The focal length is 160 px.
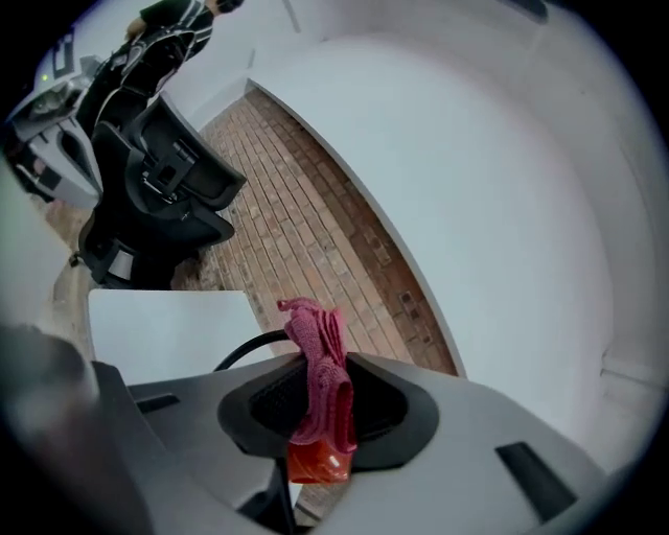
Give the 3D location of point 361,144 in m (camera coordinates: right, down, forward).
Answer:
(0.121, -0.524, 0.511)

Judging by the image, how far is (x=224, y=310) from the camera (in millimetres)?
545

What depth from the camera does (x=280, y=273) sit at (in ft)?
2.276

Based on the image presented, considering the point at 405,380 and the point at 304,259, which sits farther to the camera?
the point at 304,259

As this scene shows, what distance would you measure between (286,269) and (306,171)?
0.506 metres

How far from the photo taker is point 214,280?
768 mm

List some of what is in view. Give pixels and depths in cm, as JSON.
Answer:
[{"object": "pink cloth", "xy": [319, 367], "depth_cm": 9.3}]

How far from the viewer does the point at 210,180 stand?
0.291 meters

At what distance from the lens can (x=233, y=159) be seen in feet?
2.733

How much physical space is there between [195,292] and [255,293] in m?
0.279

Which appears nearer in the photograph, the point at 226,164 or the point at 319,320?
the point at 319,320

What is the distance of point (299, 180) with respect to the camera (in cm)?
71.6

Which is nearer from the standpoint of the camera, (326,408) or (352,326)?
(326,408)

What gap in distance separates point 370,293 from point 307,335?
548mm

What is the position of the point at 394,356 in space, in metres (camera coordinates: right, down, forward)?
(0.262, 0.325, 0.581)

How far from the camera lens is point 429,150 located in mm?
454

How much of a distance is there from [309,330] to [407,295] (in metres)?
0.585

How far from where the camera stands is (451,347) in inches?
18.27
